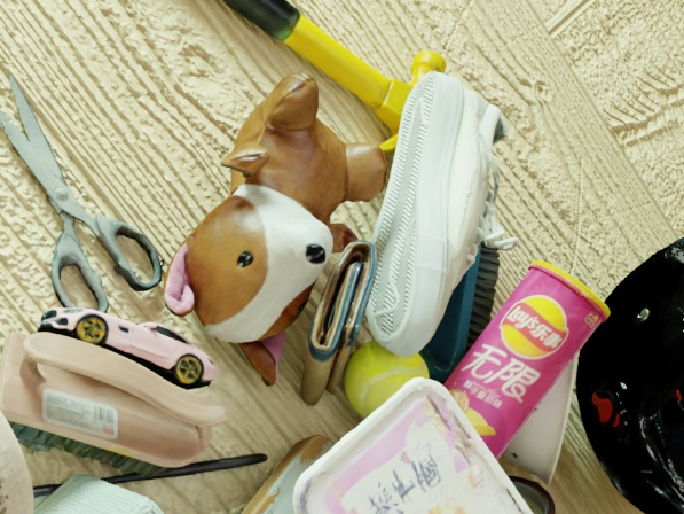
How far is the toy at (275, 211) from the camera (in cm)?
74.9
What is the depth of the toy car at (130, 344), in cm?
69.8
